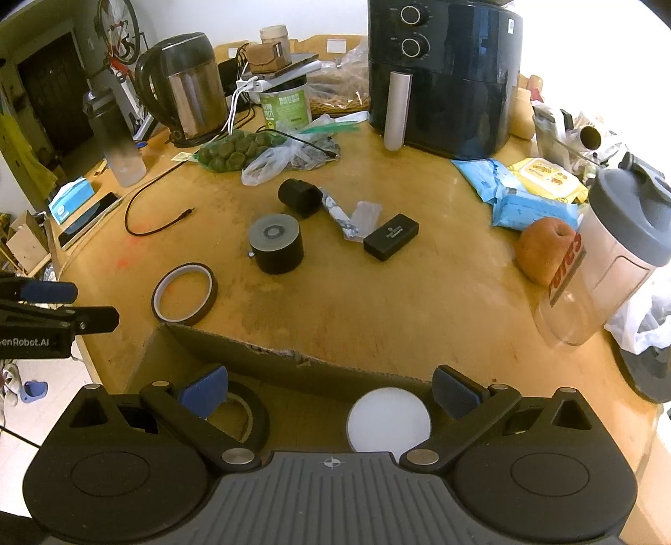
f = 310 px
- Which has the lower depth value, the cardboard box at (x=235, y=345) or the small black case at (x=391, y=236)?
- The cardboard box.
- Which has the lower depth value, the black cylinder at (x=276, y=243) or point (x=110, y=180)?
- The black cylinder at (x=276, y=243).
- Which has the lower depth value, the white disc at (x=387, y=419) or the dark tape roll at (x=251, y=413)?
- The white disc.
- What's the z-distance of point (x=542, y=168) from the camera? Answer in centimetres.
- 38.8 cm.
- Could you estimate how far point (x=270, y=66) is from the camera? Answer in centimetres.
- 42.4 cm.
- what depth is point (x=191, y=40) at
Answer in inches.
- 17.4 in.
